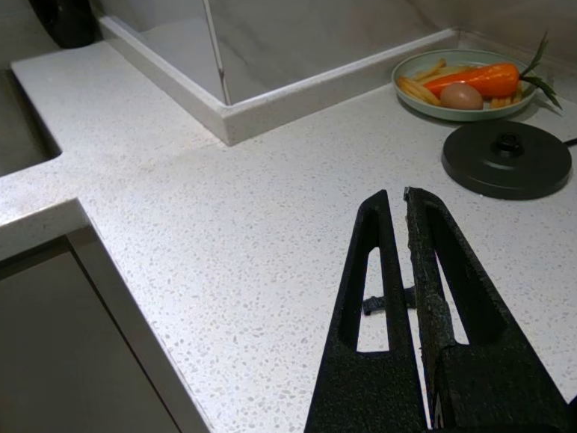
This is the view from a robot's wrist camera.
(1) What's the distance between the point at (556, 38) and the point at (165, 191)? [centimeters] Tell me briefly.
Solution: The 3D distance between the point at (556, 38) and the point at (165, 191) comes to 53.4 cm.
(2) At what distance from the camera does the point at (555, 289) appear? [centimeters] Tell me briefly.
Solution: The range from the camera to the point at (555, 289) is 36.7 cm.
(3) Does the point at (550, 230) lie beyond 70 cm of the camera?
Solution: no
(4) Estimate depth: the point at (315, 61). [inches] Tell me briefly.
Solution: The point at (315, 61) has a depth from the camera of 24.9 in.
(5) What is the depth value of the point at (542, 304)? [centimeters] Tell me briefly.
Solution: Seen from the camera, the point at (542, 304) lies at a depth of 35.8 cm.
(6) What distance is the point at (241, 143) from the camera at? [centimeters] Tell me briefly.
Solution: The z-distance from the camera to the point at (241, 143) is 60.7 cm.
